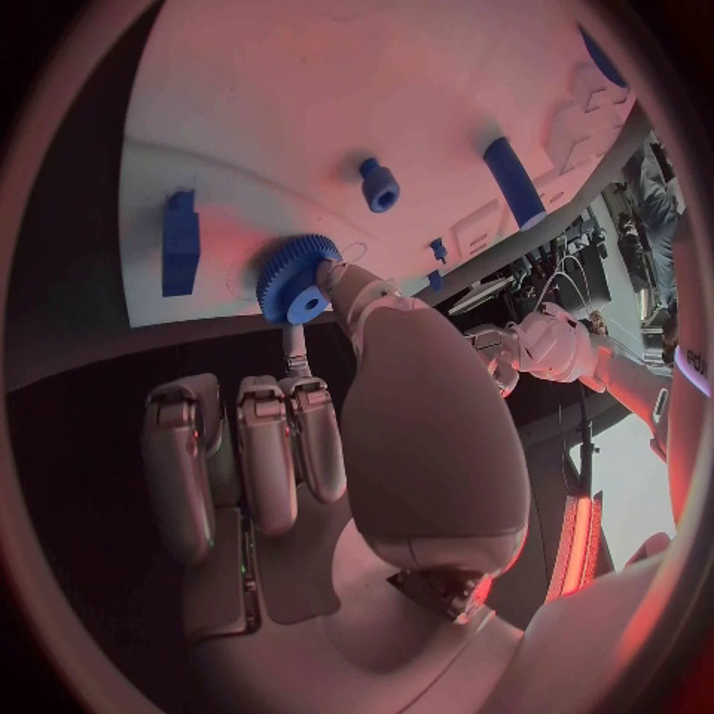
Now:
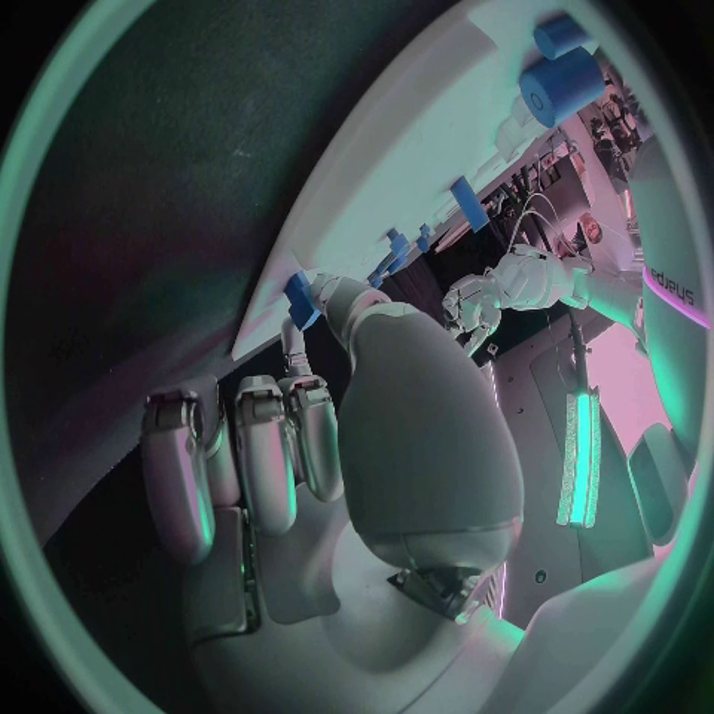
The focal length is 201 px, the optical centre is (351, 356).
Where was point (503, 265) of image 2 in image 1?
[528, 322]
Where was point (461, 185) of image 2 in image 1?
[505, 149]
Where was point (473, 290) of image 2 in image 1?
[490, 342]
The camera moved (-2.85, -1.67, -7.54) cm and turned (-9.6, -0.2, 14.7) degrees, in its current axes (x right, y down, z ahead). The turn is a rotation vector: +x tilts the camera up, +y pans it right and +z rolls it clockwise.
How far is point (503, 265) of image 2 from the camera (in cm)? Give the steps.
Same point in image 1: (528, 322)
Lens distortion: too large to triangulate
Depth ≈ 31.8 cm
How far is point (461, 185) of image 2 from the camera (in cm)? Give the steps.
Same point in image 1: (505, 149)
Lens distortion: too large to triangulate
Depth ≈ 12.7 cm
